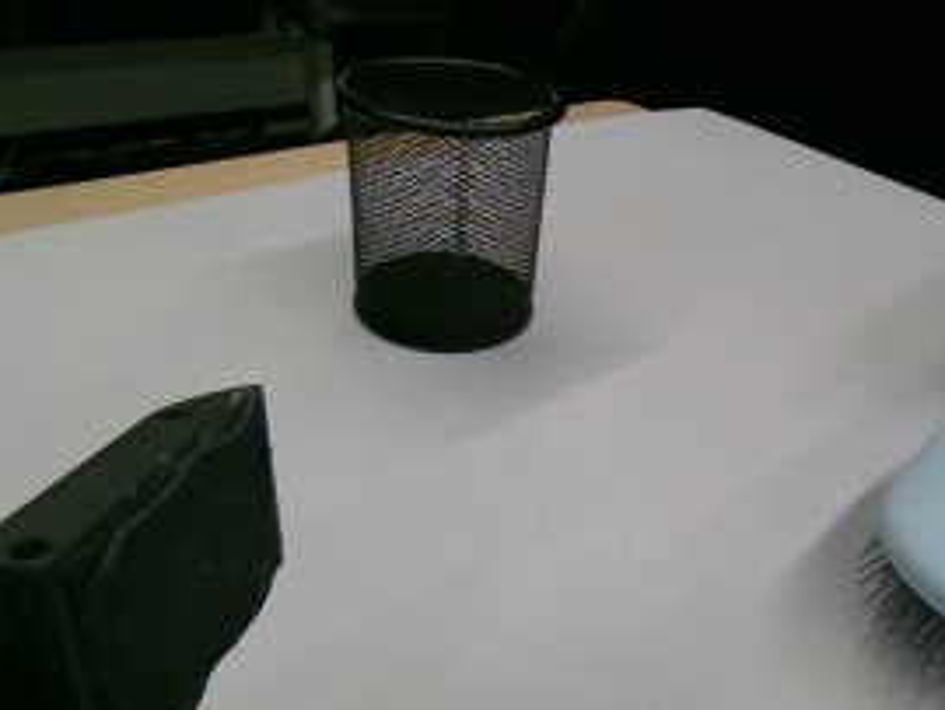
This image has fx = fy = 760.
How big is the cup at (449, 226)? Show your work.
Real span ≈ 12.7 cm
Opposite edges: (449, 61), (449, 351)
Span in the image = 351 - 61 = 290 px
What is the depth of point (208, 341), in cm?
31.3
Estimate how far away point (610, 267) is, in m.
0.413
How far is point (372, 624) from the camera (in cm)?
21.8
